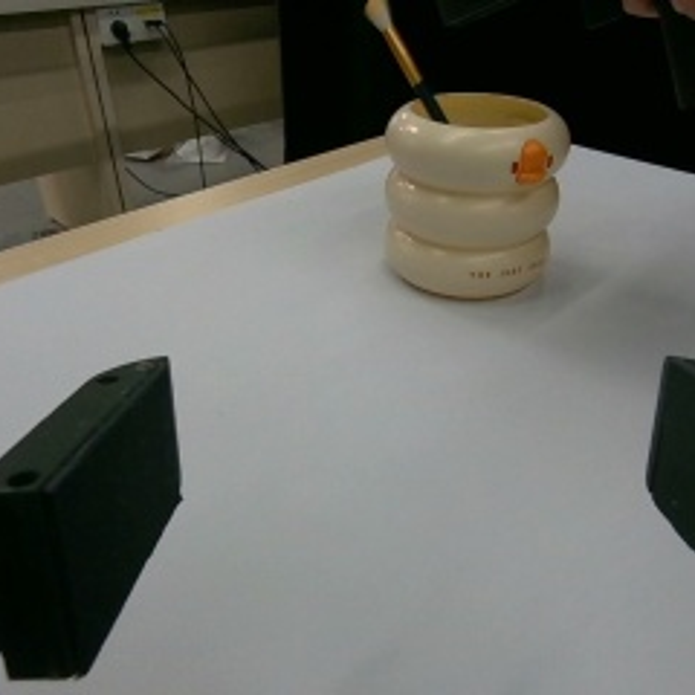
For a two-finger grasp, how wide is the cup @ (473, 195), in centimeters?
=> About 9.6 cm, judging by the image.
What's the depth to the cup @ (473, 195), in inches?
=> I'd say 13.3 in.
